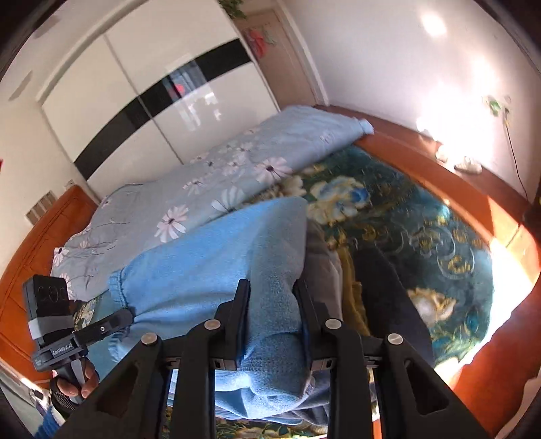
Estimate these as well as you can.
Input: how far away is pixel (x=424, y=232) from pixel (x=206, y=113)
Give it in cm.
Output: Best guess: 185.8 centimetres.
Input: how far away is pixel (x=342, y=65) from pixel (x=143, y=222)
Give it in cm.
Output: Best guess: 272.5 centimetres.
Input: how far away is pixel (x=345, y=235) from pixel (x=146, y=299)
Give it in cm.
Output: Best guess: 40.7 centimetres.
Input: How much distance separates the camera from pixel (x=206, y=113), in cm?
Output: I'd say 157.7 centimetres.
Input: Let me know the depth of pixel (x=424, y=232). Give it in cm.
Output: Around 34.8 centimetres.
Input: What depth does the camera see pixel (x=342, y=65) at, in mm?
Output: The camera is 1847 millimetres from pixel (x=342, y=65).
